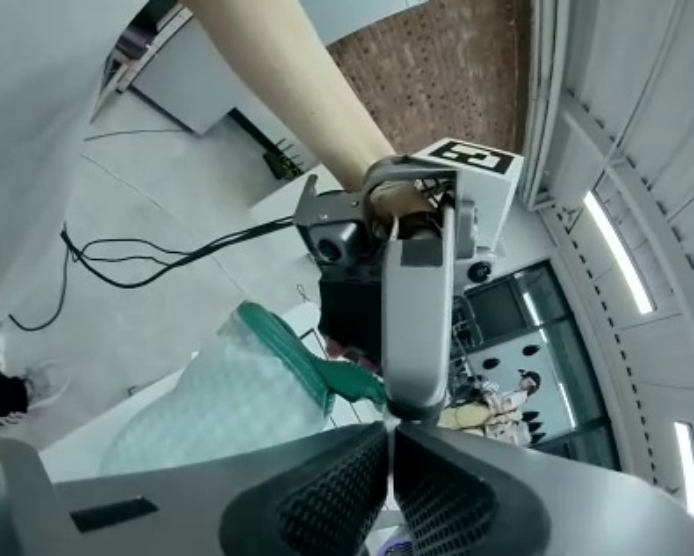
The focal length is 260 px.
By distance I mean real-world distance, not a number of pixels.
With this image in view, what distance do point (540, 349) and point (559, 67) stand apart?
3.558m

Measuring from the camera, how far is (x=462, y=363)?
368.3cm

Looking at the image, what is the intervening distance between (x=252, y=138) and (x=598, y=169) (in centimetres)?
322.0

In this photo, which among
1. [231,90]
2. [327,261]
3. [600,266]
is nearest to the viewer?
[327,261]

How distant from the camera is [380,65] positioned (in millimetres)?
1816

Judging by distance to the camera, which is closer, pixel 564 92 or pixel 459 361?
pixel 564 92

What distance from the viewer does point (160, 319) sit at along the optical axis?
1004 mm

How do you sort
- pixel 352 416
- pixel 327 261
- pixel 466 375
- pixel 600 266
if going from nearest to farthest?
pixel 327 261, pixel 352 416, pixel 600 266, pixel 466 375

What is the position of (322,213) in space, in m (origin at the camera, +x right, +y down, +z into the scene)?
(-0.018, -0.045, 0.186)

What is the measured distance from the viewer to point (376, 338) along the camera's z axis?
0.559ft

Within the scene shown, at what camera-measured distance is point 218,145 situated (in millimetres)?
1724

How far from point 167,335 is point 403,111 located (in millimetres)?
2487

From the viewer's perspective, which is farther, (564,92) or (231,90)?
(564,92)

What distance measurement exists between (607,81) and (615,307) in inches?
101.25

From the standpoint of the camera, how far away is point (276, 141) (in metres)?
2.319

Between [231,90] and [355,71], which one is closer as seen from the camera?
[231,90]

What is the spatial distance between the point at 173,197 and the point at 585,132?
313.5 cm

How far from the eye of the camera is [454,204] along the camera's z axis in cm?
15.2

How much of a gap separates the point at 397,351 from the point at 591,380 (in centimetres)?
455.7

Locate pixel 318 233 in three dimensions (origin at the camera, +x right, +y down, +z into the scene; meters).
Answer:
(-0.020, -0.031, 0.185)

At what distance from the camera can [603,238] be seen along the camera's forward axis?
2.195 meters

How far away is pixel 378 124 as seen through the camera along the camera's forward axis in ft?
7.649

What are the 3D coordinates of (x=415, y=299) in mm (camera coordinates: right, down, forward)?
(31, 10, 118)
